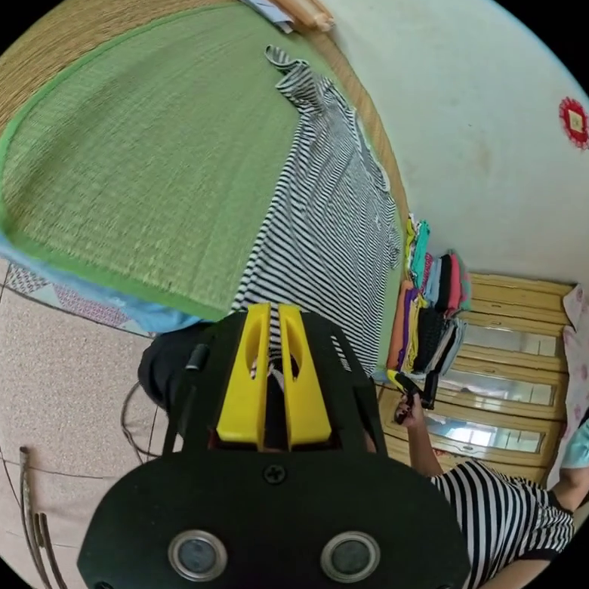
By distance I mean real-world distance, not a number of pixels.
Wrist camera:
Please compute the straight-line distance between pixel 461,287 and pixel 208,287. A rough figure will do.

155 centimetres

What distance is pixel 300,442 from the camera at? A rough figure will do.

6 centimetres

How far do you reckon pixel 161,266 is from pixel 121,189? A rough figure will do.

7 centimetres

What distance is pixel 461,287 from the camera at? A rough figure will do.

117 centimetres

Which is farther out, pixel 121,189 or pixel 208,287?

pixel 208,287

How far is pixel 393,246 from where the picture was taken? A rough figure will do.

76 centimetres

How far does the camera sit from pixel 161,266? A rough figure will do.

15 centimetres

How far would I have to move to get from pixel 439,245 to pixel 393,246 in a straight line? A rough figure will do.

93 centimetres

